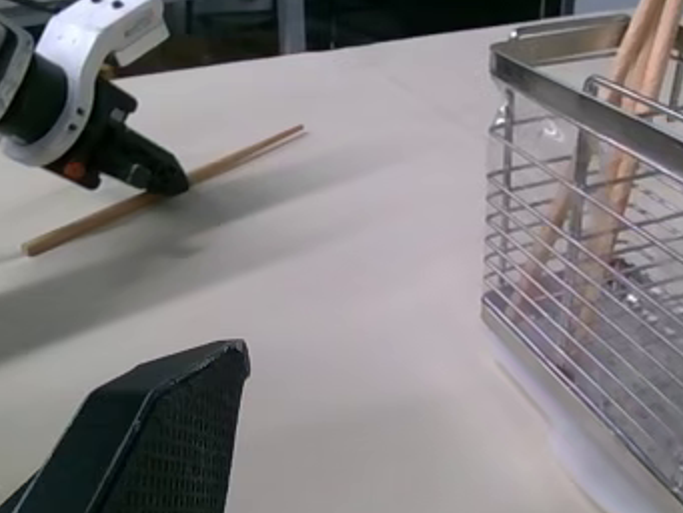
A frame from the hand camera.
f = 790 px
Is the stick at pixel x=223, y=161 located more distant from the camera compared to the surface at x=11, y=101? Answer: Yep
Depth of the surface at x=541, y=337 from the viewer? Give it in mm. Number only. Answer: 323
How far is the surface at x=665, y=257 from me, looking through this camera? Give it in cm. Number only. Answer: 24.9
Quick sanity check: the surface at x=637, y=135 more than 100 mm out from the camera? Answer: Yep
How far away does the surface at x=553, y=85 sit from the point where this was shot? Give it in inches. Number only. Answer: 10.7
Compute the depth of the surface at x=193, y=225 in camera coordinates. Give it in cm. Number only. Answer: 51.3
